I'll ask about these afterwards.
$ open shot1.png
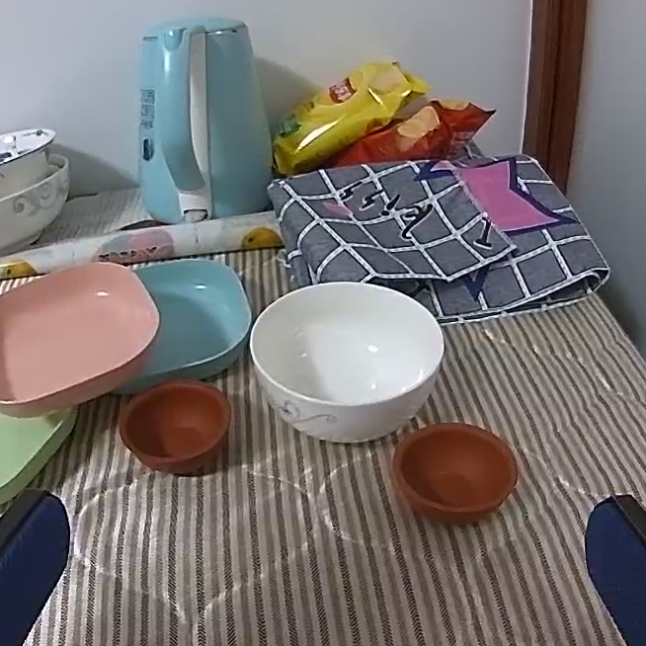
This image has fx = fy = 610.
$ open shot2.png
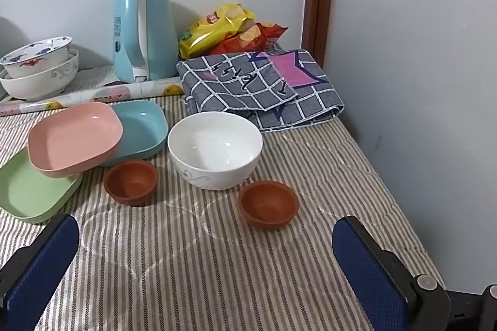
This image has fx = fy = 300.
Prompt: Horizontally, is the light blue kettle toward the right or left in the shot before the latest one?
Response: Left.

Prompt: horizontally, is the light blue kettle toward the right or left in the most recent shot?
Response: Left.

